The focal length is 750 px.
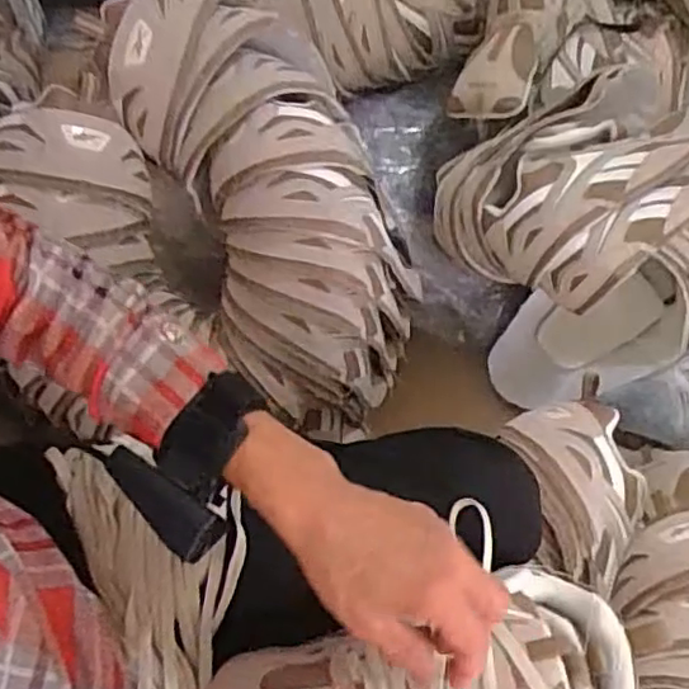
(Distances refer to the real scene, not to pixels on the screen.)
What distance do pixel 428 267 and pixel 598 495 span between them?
1.201 feet

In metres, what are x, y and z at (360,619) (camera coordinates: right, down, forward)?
(0.008, 0.137, 0.372)

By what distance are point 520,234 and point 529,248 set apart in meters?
0.02

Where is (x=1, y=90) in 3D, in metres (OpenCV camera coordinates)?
(-0.440, -0.326, 0.980)

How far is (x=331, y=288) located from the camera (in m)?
0.68

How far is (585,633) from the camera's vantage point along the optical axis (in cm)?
46.8

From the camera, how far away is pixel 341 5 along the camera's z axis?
0.88 metres

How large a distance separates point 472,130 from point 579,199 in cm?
22.3

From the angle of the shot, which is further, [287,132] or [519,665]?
[287,132]

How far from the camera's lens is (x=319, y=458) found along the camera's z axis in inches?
15.74

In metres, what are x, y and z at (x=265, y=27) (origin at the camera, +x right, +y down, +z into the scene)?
(-0.072, -0.291, 0.697)

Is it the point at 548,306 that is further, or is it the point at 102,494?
the point at 548,306

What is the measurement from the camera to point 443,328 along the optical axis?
879 mm

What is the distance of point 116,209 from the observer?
2.229 feet

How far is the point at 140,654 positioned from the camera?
45.1cm

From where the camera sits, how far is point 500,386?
930 mm

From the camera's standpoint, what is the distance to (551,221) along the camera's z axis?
0.69m

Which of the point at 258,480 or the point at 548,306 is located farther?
the point at 548,306

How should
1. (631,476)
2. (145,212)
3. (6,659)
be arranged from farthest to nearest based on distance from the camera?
(145,212), (631,476), (6,659)

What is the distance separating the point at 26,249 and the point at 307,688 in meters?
0.30

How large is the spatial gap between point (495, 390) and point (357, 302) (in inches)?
12.17

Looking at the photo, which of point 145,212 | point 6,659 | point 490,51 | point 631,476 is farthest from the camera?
point 490,51

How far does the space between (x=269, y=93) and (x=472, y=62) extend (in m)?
0.25
